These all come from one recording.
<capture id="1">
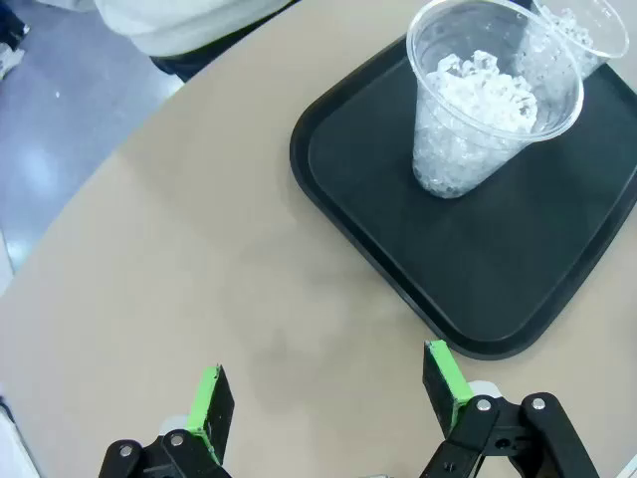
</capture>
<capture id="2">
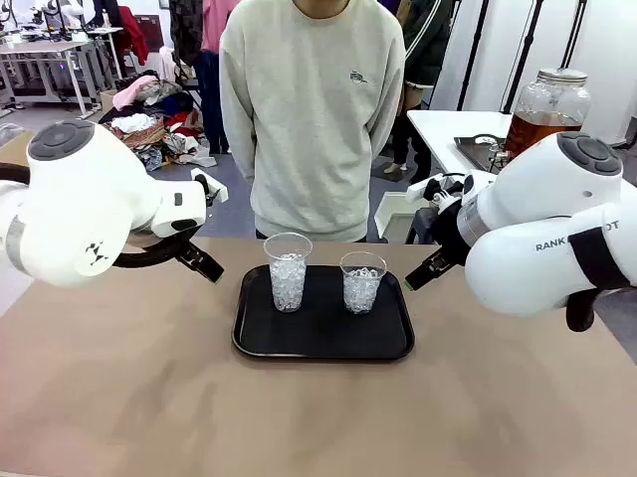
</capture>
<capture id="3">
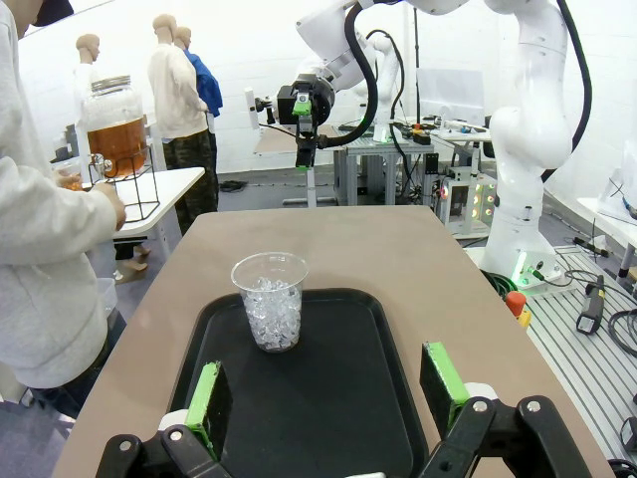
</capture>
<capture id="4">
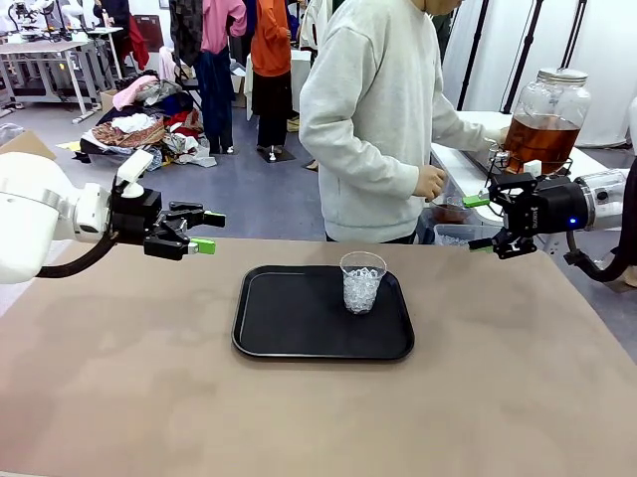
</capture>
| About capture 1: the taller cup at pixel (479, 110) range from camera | 17cm |
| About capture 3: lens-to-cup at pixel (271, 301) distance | 40cm |
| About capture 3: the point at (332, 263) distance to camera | 65cm |
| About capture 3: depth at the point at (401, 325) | 49cm |
